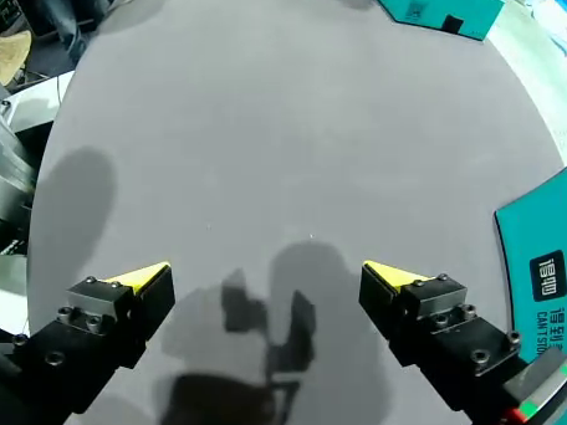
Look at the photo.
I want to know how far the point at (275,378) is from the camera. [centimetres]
Somewhere near 21.3 centimetres.

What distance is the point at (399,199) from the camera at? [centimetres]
27.4 centimetres or so.

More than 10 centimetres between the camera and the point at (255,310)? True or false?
True.

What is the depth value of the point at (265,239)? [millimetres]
About 253 millimetres.

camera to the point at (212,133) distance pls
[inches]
The point at (212,133) sits about 11.1 inches away.

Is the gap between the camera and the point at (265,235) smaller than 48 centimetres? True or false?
True.

